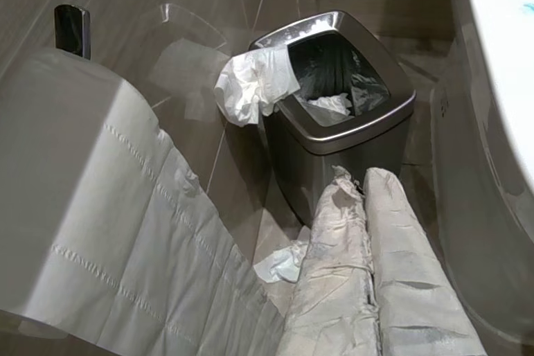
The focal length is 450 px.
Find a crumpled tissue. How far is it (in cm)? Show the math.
Pixel: (251, 84)
Opposite edges: (216, 100), (294, 73)
Apparent size = √((294 − 216)² + (100 − 73)²) = 83 px
Physical size ≈ 10.7 cm
Depth = focal length × physical size ÷ apparent size = 450 × 10.7 ÷ 83 = 58.0 cm
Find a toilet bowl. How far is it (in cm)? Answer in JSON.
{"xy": [496, 129], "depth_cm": 43.3}
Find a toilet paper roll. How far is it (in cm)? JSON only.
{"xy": [12, 184], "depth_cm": 16.4}
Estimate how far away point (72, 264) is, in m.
0.172
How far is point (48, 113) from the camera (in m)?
0.176
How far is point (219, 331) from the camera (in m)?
0.325
